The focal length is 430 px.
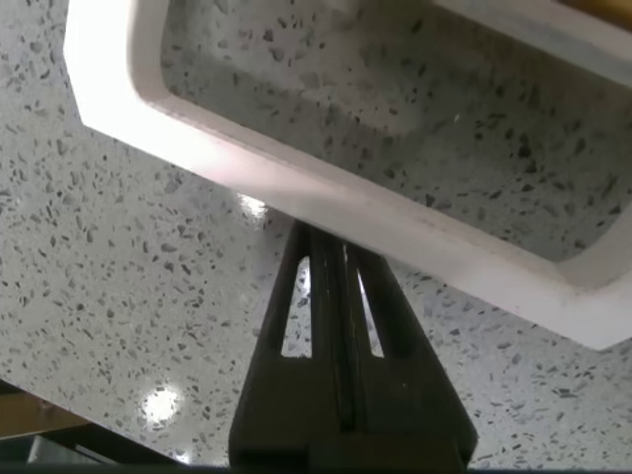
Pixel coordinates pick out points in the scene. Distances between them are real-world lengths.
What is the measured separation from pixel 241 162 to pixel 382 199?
0.033m

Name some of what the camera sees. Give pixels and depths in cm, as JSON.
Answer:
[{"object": "white handle", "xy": [403, 224], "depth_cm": 9.7}]

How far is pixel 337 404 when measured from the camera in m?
0.067

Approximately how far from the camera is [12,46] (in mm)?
125

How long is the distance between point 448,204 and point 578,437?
0.097 meters

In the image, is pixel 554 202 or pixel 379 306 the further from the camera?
pixel 554 202

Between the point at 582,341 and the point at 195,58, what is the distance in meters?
0.124

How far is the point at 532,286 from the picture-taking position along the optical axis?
9.8cm

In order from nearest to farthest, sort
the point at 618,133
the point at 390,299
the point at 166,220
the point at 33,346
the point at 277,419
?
1. the point at 277,419
2. the point at 390,299
3. the point at 618,133
4. the point at 166,220
5. the point at 33,346

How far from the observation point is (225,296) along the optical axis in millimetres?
147

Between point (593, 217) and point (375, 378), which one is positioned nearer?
point (375, 378)

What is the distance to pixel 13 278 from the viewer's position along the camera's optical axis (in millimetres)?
155

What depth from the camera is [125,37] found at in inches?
3.53

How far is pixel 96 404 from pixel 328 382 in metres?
0.146

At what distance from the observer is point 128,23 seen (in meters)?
0.089

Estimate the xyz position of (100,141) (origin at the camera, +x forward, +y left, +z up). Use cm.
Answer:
(13.2, 6.9, 3.0)

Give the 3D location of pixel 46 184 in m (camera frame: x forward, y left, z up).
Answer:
(0.140, 0.091, 0.018)

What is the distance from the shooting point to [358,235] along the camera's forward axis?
9.9 cm
